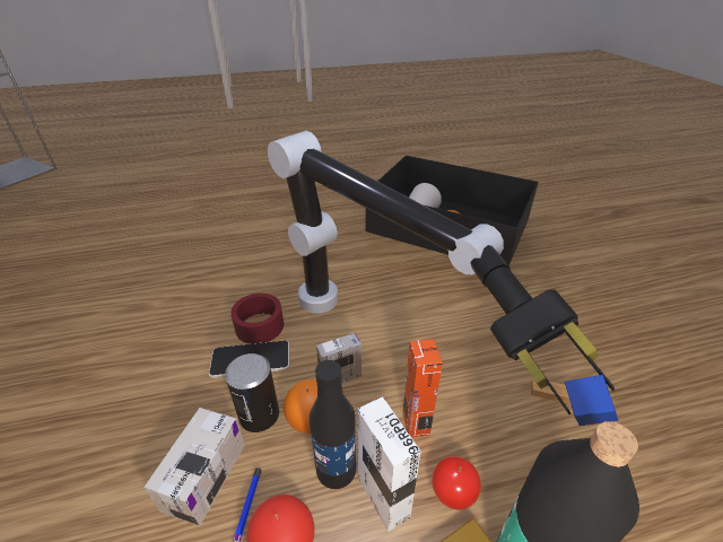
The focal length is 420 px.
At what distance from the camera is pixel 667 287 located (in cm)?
96.2

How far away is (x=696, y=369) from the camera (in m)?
0.778

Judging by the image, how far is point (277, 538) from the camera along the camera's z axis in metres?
0.495

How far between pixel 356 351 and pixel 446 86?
77.99 inches

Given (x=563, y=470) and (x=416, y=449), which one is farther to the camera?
(x=416, y=449)

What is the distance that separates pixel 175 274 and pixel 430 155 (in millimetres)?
988

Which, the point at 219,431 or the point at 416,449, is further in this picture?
the point at 219,431

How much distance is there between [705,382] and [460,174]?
0.732m

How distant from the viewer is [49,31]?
7.182 ft

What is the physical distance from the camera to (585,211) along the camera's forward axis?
1229 mm

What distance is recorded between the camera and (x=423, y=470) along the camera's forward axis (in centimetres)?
63.2

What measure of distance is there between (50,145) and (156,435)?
4.945ft

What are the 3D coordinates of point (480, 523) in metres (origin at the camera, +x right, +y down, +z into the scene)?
(0.162, 0.343, 0.575)

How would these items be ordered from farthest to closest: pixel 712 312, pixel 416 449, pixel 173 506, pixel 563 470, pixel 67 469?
pixel 712 312 > pixel 67 469 > pixel 173 506 > pixel 416 449 > pixel 563 470

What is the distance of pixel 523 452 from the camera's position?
2.146 feet

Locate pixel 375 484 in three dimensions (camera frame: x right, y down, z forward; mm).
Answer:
(18, 277, 548)

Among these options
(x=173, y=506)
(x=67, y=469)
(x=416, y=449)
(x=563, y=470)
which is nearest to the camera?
(x=563, y=470)

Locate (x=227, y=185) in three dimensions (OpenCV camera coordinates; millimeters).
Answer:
(-432, -275, 1367)

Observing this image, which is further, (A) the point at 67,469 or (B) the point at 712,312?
(B) the point at 712,312

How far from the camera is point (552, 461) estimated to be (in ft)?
1.255

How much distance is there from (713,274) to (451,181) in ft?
2.199

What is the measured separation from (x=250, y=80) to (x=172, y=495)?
2.325 metres

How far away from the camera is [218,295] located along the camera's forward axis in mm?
946
